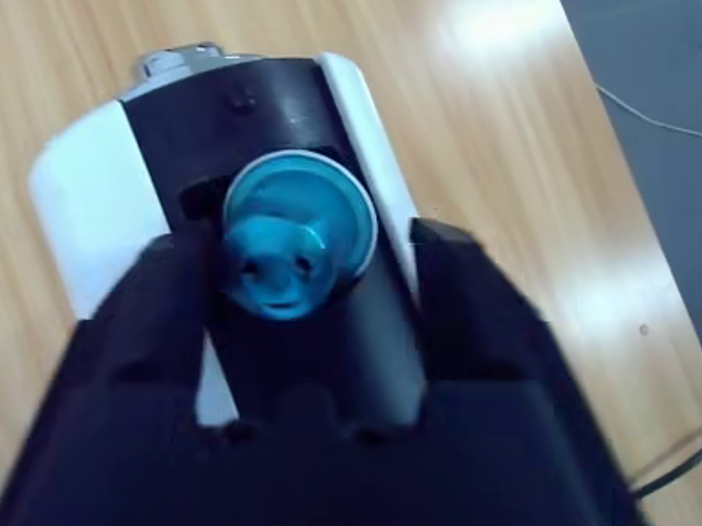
(1) does the camera sit more than 4 cm from the blue capsule at x=287, y=243
Return a boolean.
Solution: True
(2) The point at x=346, y=126 is how far from the camera, in cm?
Solution: Around 13.9 cm.
(3) Of the two, the point at x=554, y=320 and the point at x=2, y=360, which one is farther back?
Solution: The point at x=554, y=320.
(4) What is the depth value of the point at x=50, y=59, in cm?
Solution: Around 31.4 cm.
(5) Between the point at x=682, y=420 and the point at x=44, y=335, what's closest to the camera?
Solution: The point at x=44, y=335.
(6) What's the depth to the point at x=456, y=73, in cm?
Solution: Around 42.2 cm.
(7) How distant is the blue capsule at x=287, y=243 from the point at x=50, y=59, in cm?
Solution: Around 29.7 cm.
